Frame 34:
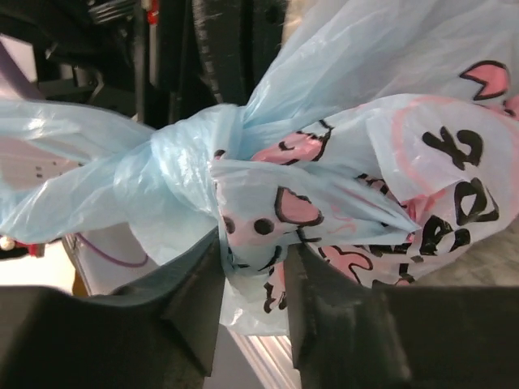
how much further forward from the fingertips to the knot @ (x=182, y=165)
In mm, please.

12 mm

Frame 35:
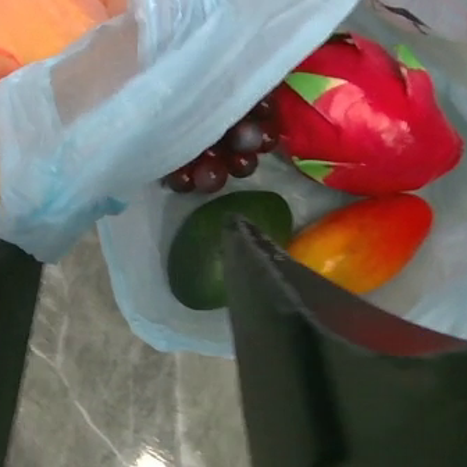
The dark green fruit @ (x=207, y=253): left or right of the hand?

right

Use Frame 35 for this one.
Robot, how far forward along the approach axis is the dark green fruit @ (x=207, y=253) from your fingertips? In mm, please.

73 mm

